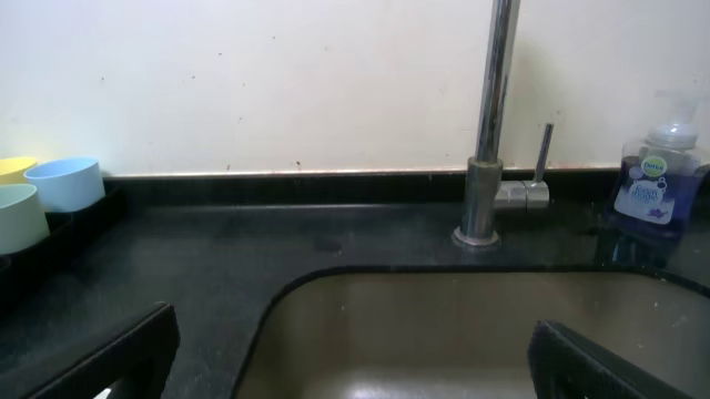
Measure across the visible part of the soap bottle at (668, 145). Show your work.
True size ≈ 16.0 cm
Endpoints: (644, 238), (683, 92)
Size in the image = sqrt((683 - 644)^2 + (238 - 92)^2) = 151 px
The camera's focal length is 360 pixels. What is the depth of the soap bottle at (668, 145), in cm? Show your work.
Depth = focal length * true size / size in the image = 360 * 16.0 / 151 = 38.1 cm
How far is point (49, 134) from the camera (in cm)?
48.8
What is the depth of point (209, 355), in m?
0.29
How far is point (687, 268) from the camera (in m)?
0.35
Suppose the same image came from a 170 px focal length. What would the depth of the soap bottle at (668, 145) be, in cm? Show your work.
Depth = focal length * true size / size in the image = 170 * 16.0 / 151 = 18.0 cm
